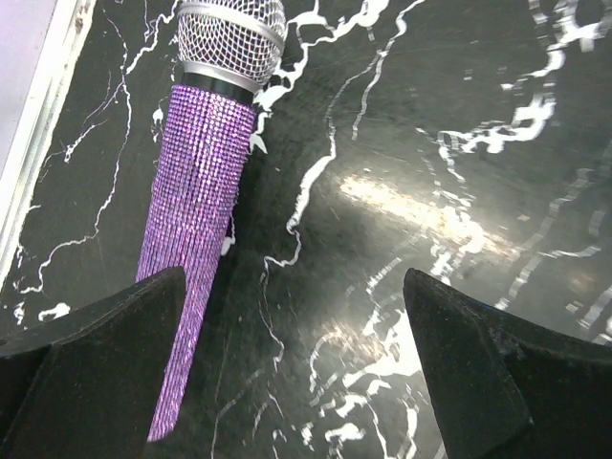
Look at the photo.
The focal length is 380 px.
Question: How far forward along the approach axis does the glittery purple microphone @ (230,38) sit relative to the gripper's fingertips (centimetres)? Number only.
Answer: 8.5

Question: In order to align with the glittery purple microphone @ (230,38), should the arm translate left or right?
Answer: left

